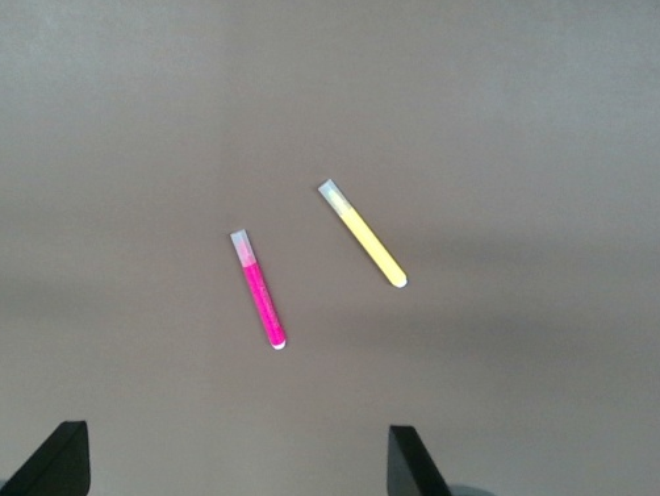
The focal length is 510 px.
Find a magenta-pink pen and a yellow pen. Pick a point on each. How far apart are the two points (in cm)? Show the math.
Magenta-pink pen: pixel (251, 269), depth ≈ 52.1 cm
Yellow pen: pixel (330, 191), depth ≈ 49.8 cm
Offset across the image ≈ 10.9 cm
Depth offset = 52.1 − 49.8 = 2.3 cm
Distance = √(offset across the image² + depth offset²) = √(10.9² + 2.3²) = 11.1 cm
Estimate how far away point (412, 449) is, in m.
0.130
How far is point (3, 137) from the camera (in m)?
0.494
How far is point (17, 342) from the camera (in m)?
0.551
